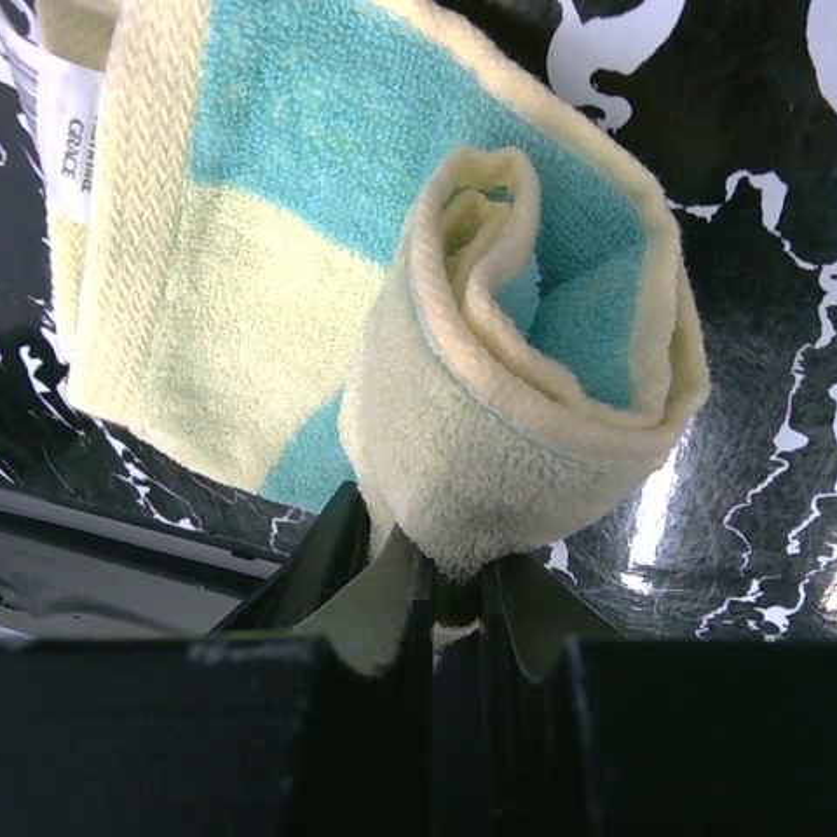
Input: right or left: where does the towel at [365, 262] have to go to get to the white label?
Output: Left
Input: Measured from the white label, is the towel at [365, 262] up or down in the camera frame?
Output: Down
